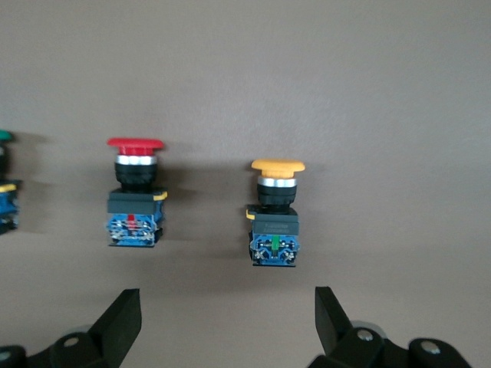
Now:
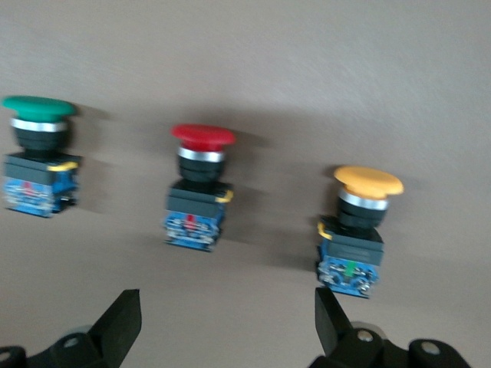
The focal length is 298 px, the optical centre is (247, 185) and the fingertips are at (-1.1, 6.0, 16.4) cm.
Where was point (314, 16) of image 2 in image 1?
[219, 44]
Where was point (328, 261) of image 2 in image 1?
[257, 238]
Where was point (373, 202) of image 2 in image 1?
[284, 181]
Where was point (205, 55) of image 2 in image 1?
[133, 80]
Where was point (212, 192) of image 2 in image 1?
[148, 192]
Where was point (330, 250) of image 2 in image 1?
[257, 228]
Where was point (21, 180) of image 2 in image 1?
out of view
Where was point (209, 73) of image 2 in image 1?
[137, 94]
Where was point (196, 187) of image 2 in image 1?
[133, 189]
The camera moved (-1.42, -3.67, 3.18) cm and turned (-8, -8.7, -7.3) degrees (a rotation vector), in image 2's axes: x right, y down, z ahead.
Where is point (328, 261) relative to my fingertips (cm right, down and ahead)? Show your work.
In image 1: (257, 238)
Lens distortion: small
Without the rotation = (257, 238) rotated by (8, 8.7, 7.3) degrees = (298, 200)
Parallax in y = 200 - 261 = -61 px
Pixels from centre = 200 - 185 = 15 px
Depth = (focal length · move down - pixels from centre · move ahead) / parallax = (298 · (-3.67) - 15 · 3.18) / (-61) = (-1093.66 - 47.7) / (-61) = -1141.36 / (-61) = 18.7 cm
Right of the camera = (x - centre x) · depth / focal length = (328 - 247) · 18.7 / 298 = 5.1 cm
Down from the camera = (y - centre y) · depth / focal length = (261 - 185) · 18.7 / 298 = 4.8 cm
From the fingertips = (right, down, depth) - fingertips = (5.1, 4.8, 18.7) - (-1.1, 6.0, 16.4) = (6.2, -1.2, 2.3) cm
Is that point where the fingertips would close? no
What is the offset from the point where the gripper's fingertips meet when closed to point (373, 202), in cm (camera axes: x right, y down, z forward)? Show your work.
In image 1: (284, 181)
Lens distortion: small
Without the rotation = (284, 181) rotated by (8, 8.7, 7.3) degrees = (335, 146)
Parallax in y = 146 - 202 = -56 px
Pixels from centre = 146 - 185 = -39 px
Depth = (focal length · move down - pixels from centre · move ahead) / parallax = (298 · (-3.67) - (-39) · 3.18) / (-56) = (-1093.66 - (-124.02)) / (-56) = -969.64 / (-56) = 17.3 cm
Right of the camera = (x - centre x) · depth / focal length = (373 - 247) · 17.3 / 298 = 7.3 cm
Down from the camera = (y - centre y) · depth / focal length = (202 - 185) · 17.3 / 298 = 1.0 cm
From the fingertips = (right, down, depth) - fingertips = (7.3, 1.0, 17.3) - (-1.1, 6.0, 16.4) = (8.4, -5.0, 0.9) cm
Is that point where the fingertips would close? no
